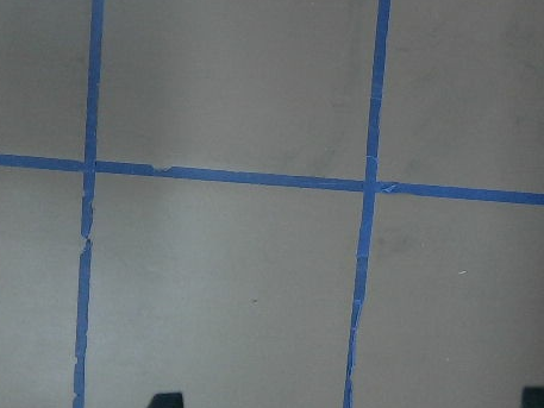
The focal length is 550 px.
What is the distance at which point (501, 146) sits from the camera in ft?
1.527

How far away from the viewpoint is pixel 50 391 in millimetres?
507

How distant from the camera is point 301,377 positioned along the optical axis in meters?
0.494

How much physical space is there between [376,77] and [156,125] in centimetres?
19.2

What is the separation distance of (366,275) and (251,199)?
0.120m

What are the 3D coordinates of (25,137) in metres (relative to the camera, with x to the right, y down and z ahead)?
(-0.210, -0.057, 0.487)

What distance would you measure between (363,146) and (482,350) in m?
0.211

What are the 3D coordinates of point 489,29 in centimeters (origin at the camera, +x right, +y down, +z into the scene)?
(18.4, -14.8, 45.7)

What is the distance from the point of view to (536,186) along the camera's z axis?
1.532 ft

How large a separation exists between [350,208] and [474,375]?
0.188 metres

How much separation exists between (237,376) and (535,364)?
0.267 m

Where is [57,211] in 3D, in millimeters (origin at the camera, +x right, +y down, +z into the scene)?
(-185, 6, 491)

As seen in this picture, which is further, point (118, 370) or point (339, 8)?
point (118, 370)

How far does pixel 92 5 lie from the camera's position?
1.554 feet

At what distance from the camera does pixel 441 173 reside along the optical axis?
47.0 cm

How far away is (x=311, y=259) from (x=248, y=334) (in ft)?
0.288

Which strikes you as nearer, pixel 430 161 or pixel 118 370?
pixel 430 161

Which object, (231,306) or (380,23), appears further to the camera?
(231,306)

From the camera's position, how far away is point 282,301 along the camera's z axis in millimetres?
489

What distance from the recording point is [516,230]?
1.547 feet

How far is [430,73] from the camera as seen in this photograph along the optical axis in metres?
0.463
